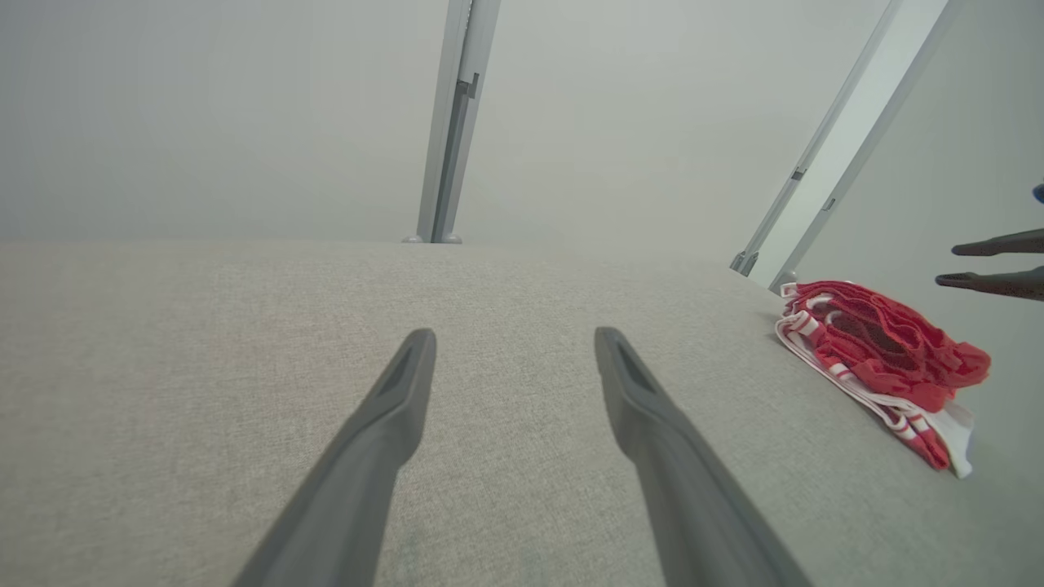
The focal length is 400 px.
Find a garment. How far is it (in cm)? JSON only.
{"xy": [881, 342], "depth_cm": 33.4}
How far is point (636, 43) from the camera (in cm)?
66.9
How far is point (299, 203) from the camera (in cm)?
55.5
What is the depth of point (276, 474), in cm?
15.3
